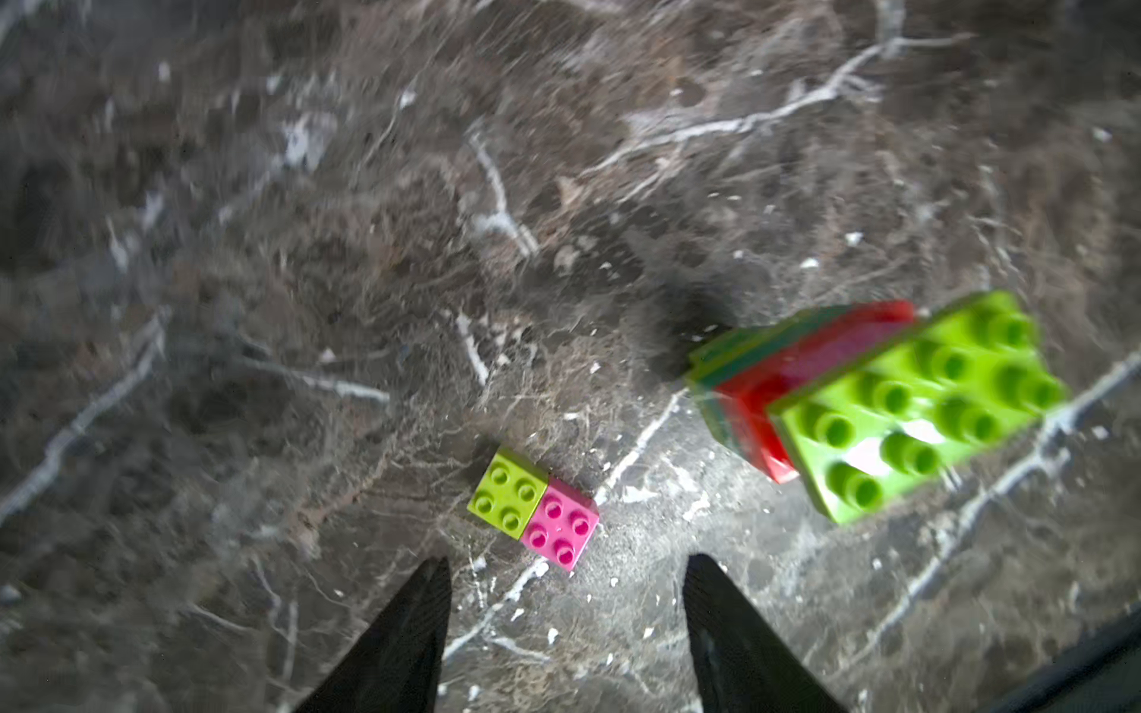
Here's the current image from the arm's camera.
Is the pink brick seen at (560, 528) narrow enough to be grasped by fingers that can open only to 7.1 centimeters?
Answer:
Yep.
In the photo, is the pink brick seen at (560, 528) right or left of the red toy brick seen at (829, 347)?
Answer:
left
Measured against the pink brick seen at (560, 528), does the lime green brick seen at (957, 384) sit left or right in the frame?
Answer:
right
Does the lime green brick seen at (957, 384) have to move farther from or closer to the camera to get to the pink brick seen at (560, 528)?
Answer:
farther
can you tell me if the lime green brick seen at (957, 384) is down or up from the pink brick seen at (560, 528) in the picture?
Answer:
up
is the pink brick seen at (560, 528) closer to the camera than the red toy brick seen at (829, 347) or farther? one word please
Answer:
farther
